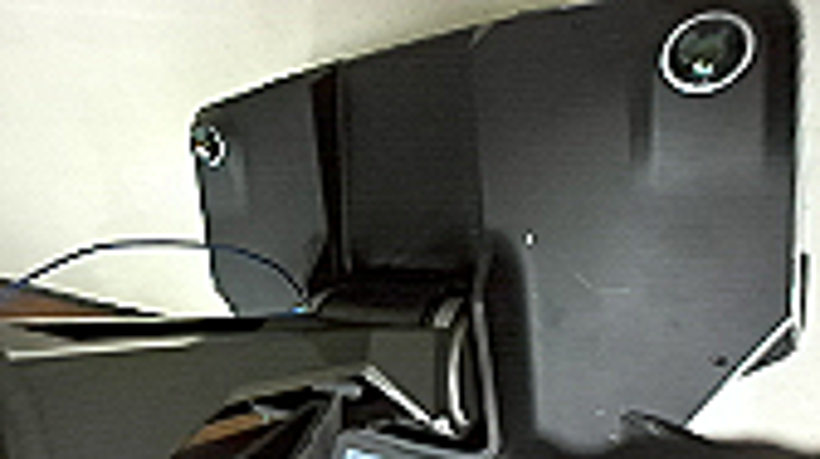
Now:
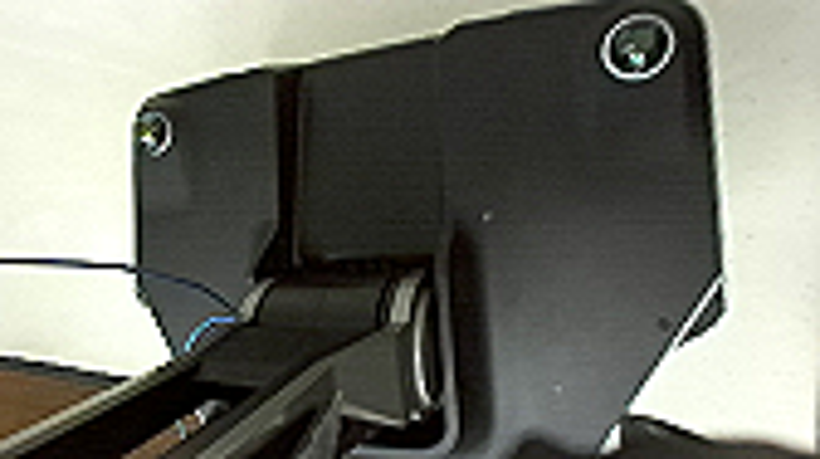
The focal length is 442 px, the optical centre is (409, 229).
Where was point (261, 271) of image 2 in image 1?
[314, 282]
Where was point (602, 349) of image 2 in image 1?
[651, 378]
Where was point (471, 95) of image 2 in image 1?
[508, 109]
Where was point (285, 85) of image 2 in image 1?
[322, 93]
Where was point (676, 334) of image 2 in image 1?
[735, 368]
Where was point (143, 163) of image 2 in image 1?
[204, 172]
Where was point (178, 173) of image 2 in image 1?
[234, 183]
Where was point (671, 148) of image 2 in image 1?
[741, 171]
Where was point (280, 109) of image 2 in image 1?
[318, 119]
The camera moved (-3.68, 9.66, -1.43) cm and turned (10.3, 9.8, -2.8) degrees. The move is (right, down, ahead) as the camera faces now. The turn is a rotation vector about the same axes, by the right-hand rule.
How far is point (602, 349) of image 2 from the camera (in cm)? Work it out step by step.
Same point in image 1: (651, 378)
Lens distortion: small
With the camera's turn undone = (651, 378) rotated by (-10.3, -9.8, 2.8) degrees = (566, 468)
Disparity in y = 468 - 349 = 119 px
Pixels from centre = 468 - 229 = 239 px
Depth = (focal length × move down - pixels from centre × move ahead) / disparity = (442 × 9.66 - 239 × (-1.43)) / 119 = (4269.72 - (-341.77)) / 119 = 4611.49 / 119 = 38.8 cm
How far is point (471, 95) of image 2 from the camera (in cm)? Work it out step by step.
Same point in image 1: (508, 109)
Lens distortion: small
With the camera's turn undone = (508, 109) rotated by (-10.3, -9.8, 2.8) degrees = (432, 196)
Disparity in y = 196 - 95 = 101 px
Pixels from centre = 196 - 229 = -33 px
Depth = (focal length × move down - pixels from centre × move ahead) / disparity = (442 × 9.66 - (-33) × (-1.43)) / 101 = (4269.72 - 47.19) / 101 = 4222.53 / 101 = 41.8 cm
